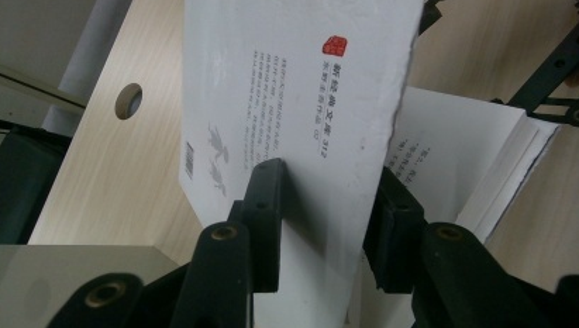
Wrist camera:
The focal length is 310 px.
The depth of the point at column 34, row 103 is 1260 mm.
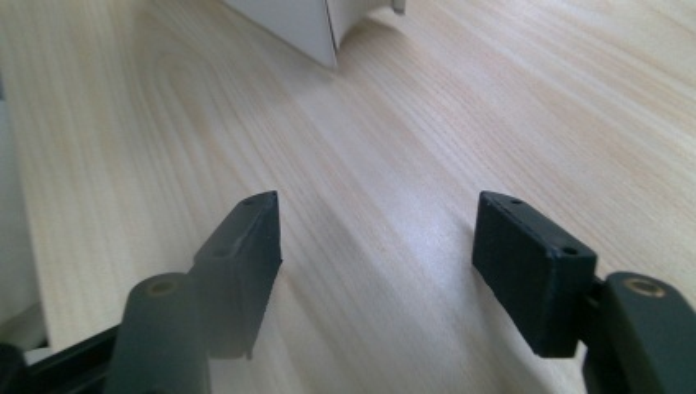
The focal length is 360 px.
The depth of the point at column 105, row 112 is 153 mm.
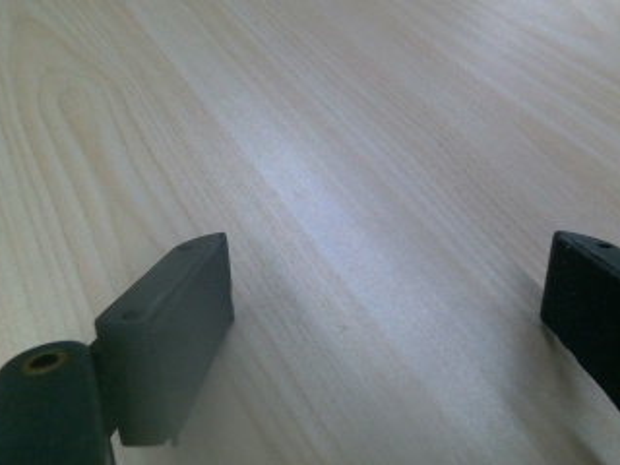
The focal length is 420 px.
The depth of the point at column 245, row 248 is 116 mm.
